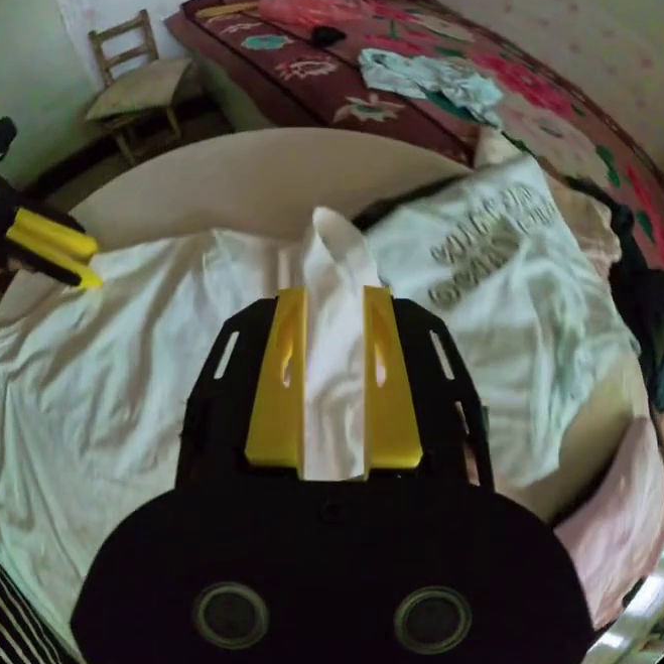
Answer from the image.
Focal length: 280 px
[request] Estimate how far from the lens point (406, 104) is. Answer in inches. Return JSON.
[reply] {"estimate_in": 20.6}
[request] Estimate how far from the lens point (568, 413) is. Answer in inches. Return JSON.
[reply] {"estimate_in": 9.3}
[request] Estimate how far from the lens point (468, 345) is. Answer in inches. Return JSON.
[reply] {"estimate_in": 10.2}
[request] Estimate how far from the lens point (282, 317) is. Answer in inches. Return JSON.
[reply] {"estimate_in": 3.9}
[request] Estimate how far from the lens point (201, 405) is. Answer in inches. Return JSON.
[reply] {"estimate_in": 2.9}
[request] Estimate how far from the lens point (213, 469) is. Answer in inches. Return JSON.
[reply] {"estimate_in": 2.4}
